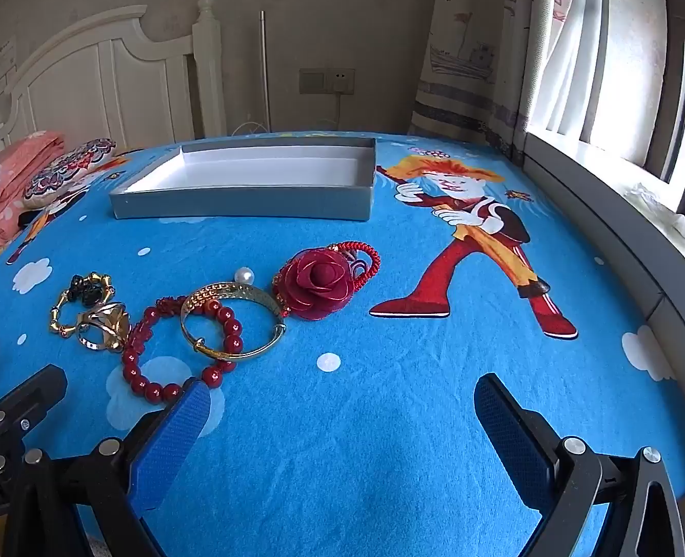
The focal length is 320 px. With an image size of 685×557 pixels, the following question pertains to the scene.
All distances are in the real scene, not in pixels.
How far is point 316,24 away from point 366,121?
386 millimetres

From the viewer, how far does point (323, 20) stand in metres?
0.752

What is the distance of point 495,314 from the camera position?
0.642 ft

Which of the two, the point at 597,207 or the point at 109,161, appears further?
the point at 109,161

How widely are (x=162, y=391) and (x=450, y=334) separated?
170mm

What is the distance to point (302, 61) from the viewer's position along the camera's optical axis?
0.843 m

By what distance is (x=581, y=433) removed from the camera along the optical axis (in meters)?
0.124

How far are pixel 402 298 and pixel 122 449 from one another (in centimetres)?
18.0

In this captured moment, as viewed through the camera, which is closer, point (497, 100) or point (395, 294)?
point (395, 294)

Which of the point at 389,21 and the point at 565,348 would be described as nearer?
the point at 565,348

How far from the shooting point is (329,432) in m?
0.137

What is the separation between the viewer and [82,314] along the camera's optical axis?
149 millimetres

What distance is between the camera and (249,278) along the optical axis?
0.208 metres

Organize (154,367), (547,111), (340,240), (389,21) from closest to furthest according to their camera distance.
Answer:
(154,367) < (340,240) < (547,111) < (389,21)

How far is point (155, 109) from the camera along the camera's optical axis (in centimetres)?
88.3

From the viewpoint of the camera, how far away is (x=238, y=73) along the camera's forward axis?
33.91 inches

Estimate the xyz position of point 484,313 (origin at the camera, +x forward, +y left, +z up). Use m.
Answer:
(0.197, -0.096, -0.023)

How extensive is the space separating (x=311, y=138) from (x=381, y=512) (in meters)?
0.419

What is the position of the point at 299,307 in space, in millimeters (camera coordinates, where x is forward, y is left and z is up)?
(187, 26, -17)

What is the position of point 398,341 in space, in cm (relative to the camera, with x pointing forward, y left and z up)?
(17.9, -3.3, -3.6)

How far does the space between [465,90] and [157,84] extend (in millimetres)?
997

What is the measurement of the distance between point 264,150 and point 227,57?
751 mm

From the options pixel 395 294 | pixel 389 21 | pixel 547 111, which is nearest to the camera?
pixel 395 294
